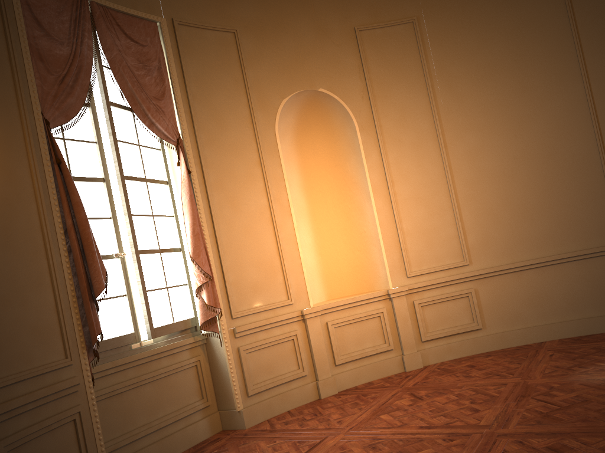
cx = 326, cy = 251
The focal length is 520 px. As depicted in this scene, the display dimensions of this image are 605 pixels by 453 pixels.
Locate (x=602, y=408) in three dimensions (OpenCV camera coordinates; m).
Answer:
(1.78, 1.02, 3.37)

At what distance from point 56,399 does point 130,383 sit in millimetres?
835

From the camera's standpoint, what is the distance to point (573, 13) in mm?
5438

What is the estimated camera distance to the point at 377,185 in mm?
5695

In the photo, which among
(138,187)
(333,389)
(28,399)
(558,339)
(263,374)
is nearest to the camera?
(28,399)

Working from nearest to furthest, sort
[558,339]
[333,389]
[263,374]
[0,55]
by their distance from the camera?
1. [0,55]
2. [263,374]
3. [333,389]
4. [558,339]

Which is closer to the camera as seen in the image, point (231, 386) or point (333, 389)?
point (231, 386)

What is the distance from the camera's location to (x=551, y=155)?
559cm

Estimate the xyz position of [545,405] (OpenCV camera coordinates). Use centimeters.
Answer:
(152, 108, 365)

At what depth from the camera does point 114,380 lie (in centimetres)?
394

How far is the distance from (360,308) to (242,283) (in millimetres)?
1344

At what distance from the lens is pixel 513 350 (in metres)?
5.50

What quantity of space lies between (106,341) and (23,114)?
1.68 meters

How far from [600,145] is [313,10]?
334 cm

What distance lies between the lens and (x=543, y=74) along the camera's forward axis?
18.3ft

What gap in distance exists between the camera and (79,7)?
4.07 m

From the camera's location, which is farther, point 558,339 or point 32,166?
point 558,339

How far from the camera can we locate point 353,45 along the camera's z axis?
18.9 ft

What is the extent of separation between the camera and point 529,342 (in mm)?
5649

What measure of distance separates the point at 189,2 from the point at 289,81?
120cm

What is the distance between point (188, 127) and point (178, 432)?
8.71ft

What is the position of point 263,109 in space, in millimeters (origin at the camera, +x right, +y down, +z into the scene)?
(-642, -1431, 5300)

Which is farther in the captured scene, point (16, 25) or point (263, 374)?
point (263, 374)
